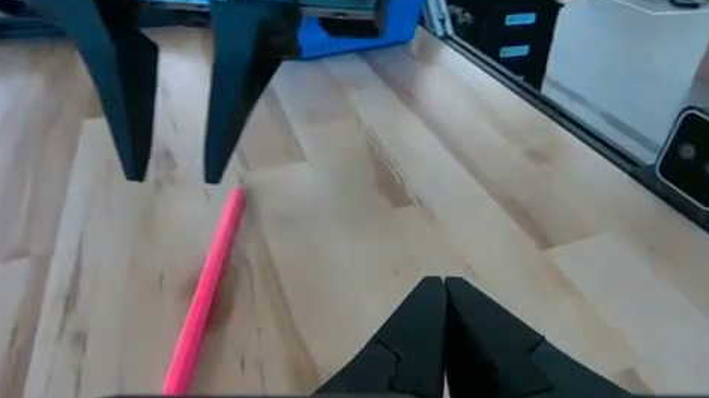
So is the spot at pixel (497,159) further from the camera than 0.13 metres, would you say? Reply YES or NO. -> YES
